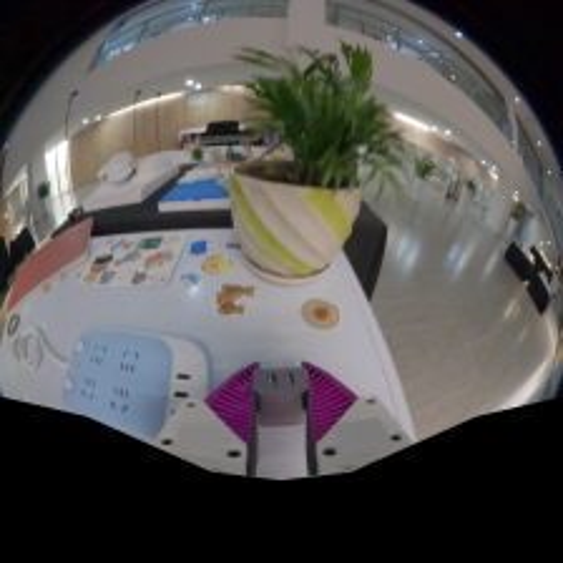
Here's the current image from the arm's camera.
The camera sees pixel (423,353) at a depth of 114.8 cm.
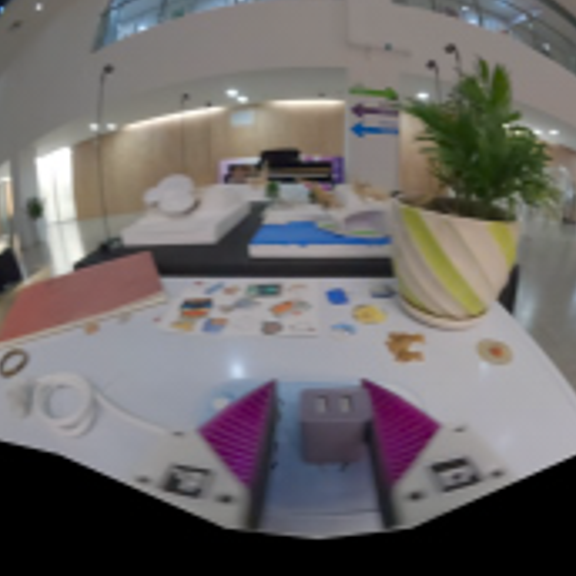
The camera sees pixel (269,510) at a depth of 14.3 cm.
